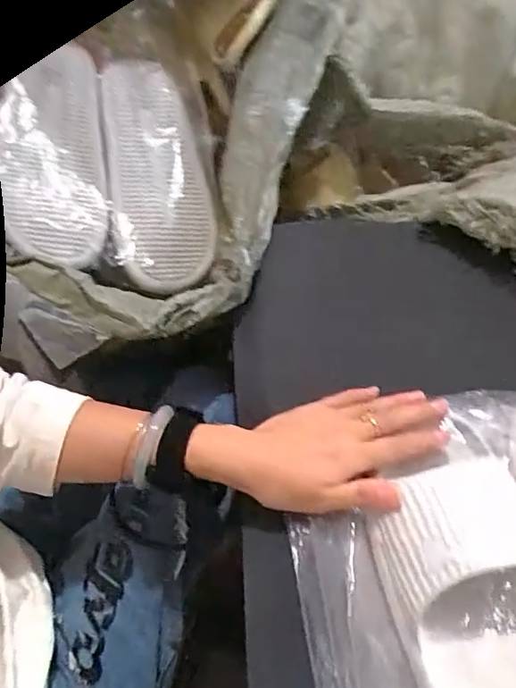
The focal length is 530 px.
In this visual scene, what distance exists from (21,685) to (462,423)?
379mm

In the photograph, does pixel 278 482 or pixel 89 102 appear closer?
pixel 278 482

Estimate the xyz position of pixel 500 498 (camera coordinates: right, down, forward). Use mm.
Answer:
(160, 102, 348)

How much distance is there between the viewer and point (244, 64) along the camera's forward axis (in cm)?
67.5

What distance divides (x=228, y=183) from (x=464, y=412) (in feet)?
1.195

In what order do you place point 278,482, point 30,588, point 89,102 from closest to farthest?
point 278,482 < point 30,588 < point 89,102

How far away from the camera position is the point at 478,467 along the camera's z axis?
14.55 inches

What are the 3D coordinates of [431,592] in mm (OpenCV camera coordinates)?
(104, 149, 317)

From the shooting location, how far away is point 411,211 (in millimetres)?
535

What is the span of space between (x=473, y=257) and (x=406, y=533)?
0.280 m

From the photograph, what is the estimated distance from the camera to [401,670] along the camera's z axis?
32.7 cm

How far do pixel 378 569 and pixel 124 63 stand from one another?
60.1 cm

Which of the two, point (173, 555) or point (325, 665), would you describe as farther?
point (173, 555)

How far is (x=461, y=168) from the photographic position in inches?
25.43

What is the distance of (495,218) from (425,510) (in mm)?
283

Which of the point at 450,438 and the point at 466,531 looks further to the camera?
the point at 450,438

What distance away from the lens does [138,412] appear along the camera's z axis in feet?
1.364

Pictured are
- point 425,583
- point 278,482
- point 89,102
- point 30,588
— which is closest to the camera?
point 425,583

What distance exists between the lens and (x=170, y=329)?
0.447 m

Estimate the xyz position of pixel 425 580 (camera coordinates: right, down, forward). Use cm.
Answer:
(10.3, 14.5, 32.3)

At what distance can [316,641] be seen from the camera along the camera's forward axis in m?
0.349

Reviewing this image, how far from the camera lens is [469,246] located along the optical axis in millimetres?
506

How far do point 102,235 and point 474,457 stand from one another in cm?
40.4
